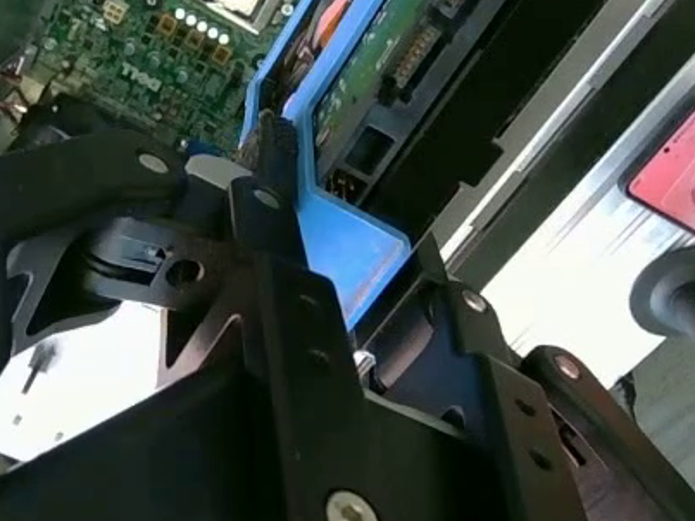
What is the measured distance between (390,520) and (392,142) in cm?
8.1

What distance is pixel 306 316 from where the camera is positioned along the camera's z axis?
8.8cm

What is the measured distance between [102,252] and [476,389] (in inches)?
2.30

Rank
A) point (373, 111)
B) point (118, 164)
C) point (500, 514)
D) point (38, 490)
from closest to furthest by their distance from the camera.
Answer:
point (38, 490) < point (500, 514) < point (118, 164) < point (373, 111)

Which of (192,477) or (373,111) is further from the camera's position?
(373,111)

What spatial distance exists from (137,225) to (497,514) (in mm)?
62

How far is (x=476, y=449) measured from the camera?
9.2cm

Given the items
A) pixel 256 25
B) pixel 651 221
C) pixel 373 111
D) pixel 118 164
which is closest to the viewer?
pixel 118 164

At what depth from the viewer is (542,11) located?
0.120 meters

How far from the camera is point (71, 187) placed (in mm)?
91

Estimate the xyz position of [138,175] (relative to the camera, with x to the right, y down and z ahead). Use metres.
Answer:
(-0.032, -0.013, 0.101)

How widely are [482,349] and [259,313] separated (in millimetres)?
45

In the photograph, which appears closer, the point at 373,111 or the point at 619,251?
the point at 373,111

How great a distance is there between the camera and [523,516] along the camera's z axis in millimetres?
78

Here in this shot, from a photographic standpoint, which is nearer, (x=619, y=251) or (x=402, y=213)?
(x=402, y=213)

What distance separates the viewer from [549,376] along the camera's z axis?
0.390 ft

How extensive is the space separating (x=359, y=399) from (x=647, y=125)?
17.77 inches

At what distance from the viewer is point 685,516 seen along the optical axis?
0.100 meters

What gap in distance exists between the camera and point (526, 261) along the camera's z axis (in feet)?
1.724

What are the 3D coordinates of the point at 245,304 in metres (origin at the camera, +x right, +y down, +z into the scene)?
(-0.014, 0.006, 0.090)

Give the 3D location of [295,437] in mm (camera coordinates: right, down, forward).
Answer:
(-5, 18, 70)

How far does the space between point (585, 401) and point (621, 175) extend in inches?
16.04

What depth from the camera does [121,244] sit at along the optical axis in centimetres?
10.0
